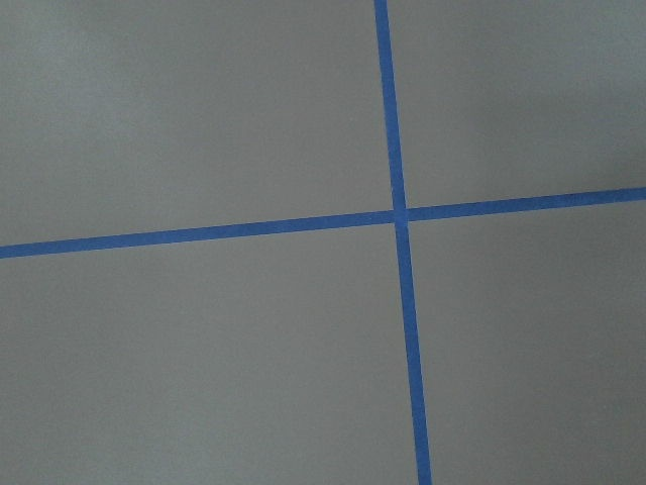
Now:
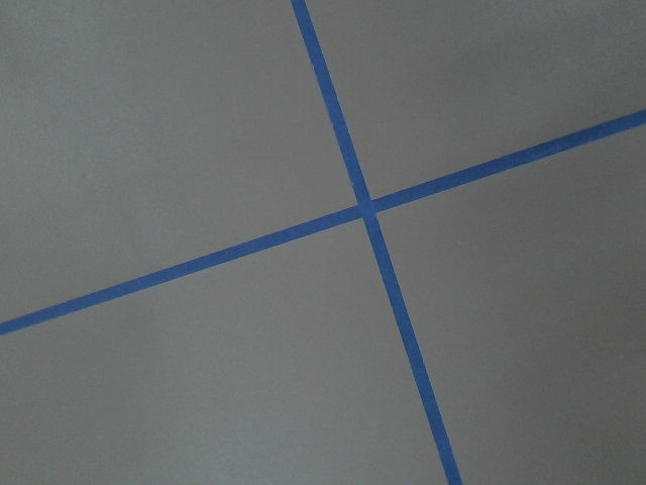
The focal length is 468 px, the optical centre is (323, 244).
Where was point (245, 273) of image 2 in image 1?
[270, 250]
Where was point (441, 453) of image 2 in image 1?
[418, 465]
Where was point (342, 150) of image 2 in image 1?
[389, 156]
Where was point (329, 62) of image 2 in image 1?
[396, 74]
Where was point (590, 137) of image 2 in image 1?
[616, 198]
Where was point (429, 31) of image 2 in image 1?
[492, 70]
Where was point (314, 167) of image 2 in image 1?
[360, 166]
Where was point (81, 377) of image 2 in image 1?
[81, 315]
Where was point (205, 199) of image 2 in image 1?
[249, 171]
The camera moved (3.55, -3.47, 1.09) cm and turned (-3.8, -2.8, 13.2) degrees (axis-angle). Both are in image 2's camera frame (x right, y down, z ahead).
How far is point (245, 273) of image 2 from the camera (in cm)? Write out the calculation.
Match in image 1: (270, 250)
Lens distortion: small
Without the rotation = (270, 250) rotated by (3.8, 2.8, -13.2) degrees = (292, 229)
Disparity in x = 292 − 245 = 47 px
Pixels from centre = 292 − 323 = -31 px
Depth = (focal length × move right − pixels from centre × move ahead) ÷ disparity = (468 × 3.55 − (-31) × 1.09) ÷ 47 = (1661.4 − (-33.79)) ÷ 47 = 1695.19 ÷ 47 = 36.1 cm
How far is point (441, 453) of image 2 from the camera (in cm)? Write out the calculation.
Match in image 1: (418, 465)
Lens distortion: small
Without the rotation = (418, 465) rotated by (3.8, 2.8, -13.2) degrees = (483, 402)
Disparity in y = 402 − 453 = -51 px
Pixels from centre = 402 − 244 = 158 px
Depth = (focal length × move down − pixels from centre × move ahead) ÷ disparity = (468 × (-3.47) − 158 × 1.09) ÷ (-51) = (-1623.96 − 172.22) ÷ (-51) = -1796.18 ÷ (-51) = 35.2 cm
